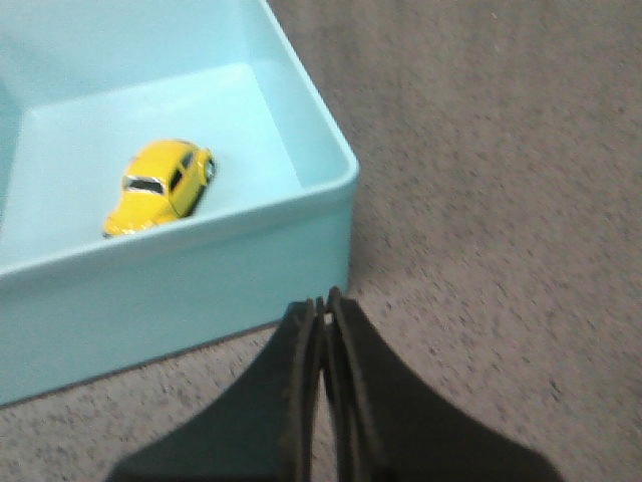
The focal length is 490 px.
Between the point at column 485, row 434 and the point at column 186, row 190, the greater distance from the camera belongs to the point at column 186, row 190.
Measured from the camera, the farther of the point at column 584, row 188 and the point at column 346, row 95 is the point at column 346, row 95.
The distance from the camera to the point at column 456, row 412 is 7.2 cm.
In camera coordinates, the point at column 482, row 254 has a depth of 31.5 cm.
